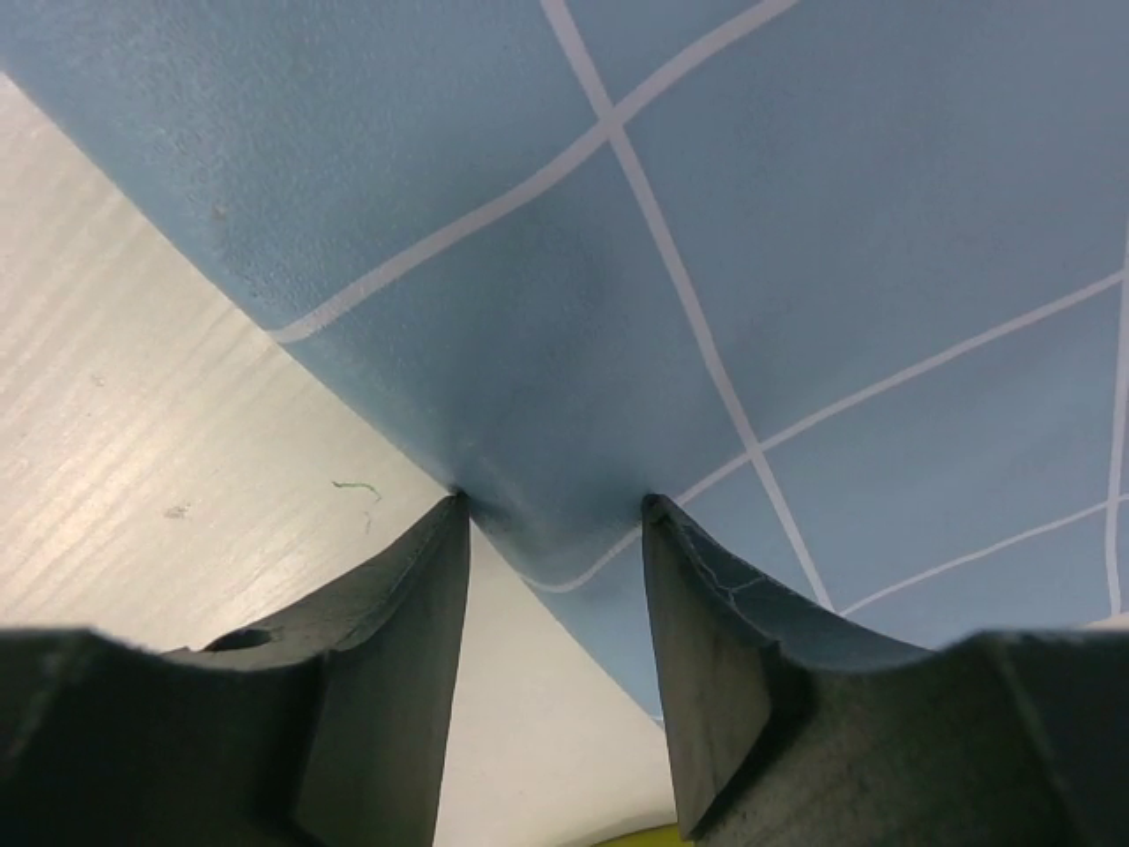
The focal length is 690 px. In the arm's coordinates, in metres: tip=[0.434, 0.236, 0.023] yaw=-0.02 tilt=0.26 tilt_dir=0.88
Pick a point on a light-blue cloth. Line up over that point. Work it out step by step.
Light-blue cloth: pixel (773, 263)
Spot straight below the gripper: (553, 490)
Offset right in the image: about 0.041 m
Offset up in the image: about 0.051 m
Image right, in the arm's axes = (cos(yaw), sin(yaw)) = (cos(-0.02), sin(-0.02)) = (1.000, -0.020)
Image up, in the arm's axes = (-sin(yaw), cos(yaw)) = (0.020, 1.000)
Move = offset right * image right + offset up * image up = 0.041 * (1.000, -0.020) + 0.051 * (0.020, 1.000) = (0.042, 0.050) m
Goal = tip + move = (0.434, 0.236) + (0.042, 0.050) = (0.476, 0.286) m
Distance to move = sqrt(0.042^2 + 0.050^2) = 0.065 m
Lined up to begin with (within 0.02 m)? 0.065 >= 0.02, so no
